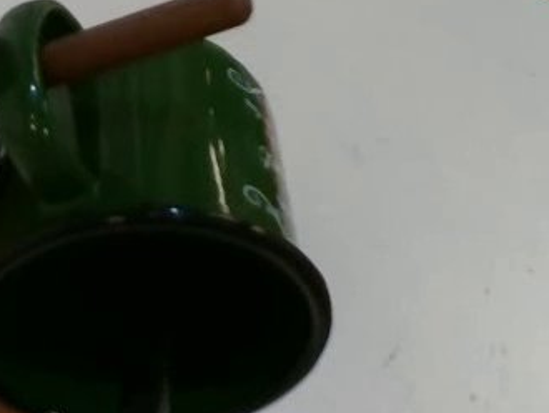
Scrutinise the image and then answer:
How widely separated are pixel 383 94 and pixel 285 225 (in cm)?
40.5

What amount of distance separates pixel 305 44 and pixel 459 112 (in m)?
0.105

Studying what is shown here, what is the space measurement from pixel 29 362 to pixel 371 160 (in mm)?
362

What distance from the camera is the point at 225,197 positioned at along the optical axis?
0.740 ft

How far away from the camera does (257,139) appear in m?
0.254

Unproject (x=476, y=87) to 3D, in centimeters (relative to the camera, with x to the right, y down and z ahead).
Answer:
(12.7, -7.5, 64.8)

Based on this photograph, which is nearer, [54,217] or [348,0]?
[54,217]

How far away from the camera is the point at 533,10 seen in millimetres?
701

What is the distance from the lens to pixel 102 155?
22.5cm

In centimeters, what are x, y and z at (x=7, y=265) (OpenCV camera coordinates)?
(-5.8, 1.3, 21.6)

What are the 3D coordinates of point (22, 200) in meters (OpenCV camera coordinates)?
(-0.058, -0.001, 0.227)

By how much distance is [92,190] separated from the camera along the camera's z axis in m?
0.218

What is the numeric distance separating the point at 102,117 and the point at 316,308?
0.068 metres

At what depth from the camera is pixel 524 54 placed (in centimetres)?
67.5

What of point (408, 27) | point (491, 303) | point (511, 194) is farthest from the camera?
point (408, 27)

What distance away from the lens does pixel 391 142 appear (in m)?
0.607

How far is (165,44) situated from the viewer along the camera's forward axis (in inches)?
8.12

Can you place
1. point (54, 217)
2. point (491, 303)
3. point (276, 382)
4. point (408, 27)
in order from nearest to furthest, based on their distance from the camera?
1. point (54, 217)
2. point (276, 382)
3. point (491, 303)
4. point (408, 27)

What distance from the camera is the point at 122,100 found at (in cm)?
23.9

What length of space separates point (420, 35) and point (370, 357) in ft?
0.801

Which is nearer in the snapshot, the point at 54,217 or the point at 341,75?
the point at 54,217

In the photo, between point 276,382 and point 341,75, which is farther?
point 341,75

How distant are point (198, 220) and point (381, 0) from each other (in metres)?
0.490
